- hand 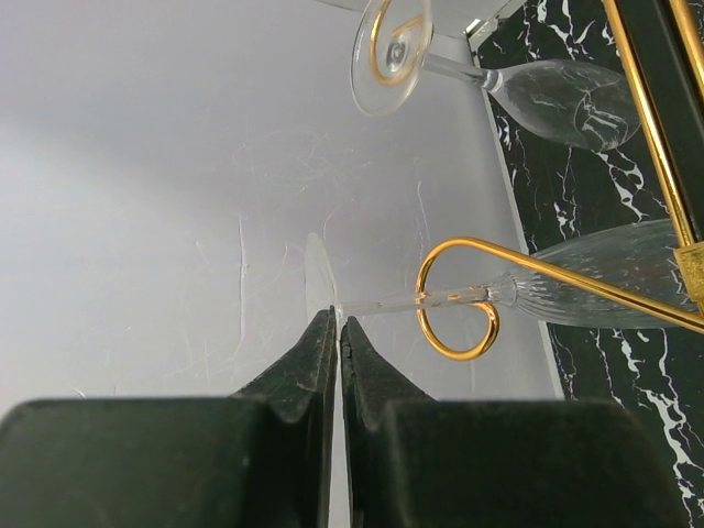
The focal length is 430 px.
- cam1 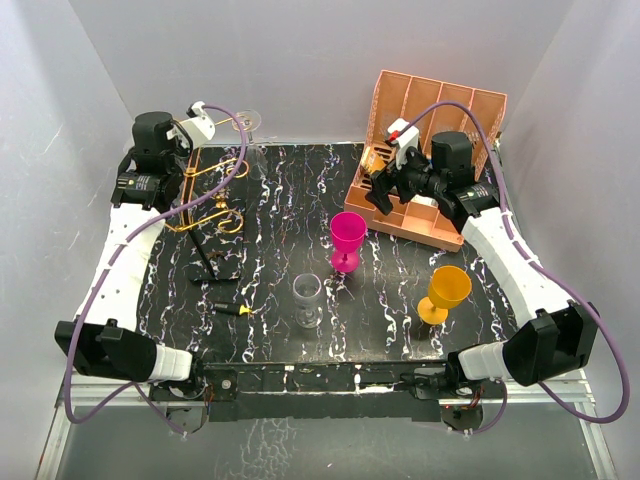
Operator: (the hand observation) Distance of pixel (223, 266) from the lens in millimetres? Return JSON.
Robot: {"answer_mm": 366}
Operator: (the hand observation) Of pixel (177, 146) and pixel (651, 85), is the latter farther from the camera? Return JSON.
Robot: {"answer": false}
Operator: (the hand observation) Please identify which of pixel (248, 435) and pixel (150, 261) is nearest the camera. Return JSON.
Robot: {"answer": "pixel (248, 435)"}
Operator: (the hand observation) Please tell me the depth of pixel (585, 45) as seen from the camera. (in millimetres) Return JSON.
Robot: {"answer_mm": 424}
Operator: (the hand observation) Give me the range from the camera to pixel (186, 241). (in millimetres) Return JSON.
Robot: {"answer_mm": 356}
